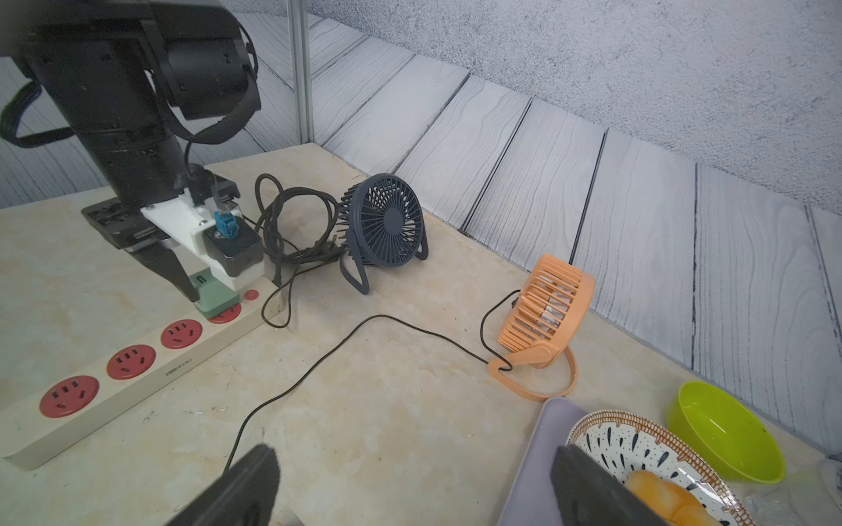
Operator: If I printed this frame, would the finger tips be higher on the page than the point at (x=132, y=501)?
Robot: Yes.
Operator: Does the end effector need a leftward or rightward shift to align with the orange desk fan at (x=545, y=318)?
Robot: The orange desk fan at (x=545, y=318)? right.
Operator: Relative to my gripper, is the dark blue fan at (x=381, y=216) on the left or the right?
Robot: Going by the photo, left.
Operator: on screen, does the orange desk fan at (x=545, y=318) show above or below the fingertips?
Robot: The orange desk fan at (x=545, y=318) appears above the fingertips in the image.
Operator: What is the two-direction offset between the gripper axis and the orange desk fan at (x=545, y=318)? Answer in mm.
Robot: Shift 140 millimetres right and 94 millimetres down.
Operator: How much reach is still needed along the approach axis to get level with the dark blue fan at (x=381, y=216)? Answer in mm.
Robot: That'd be 346 millimetres.
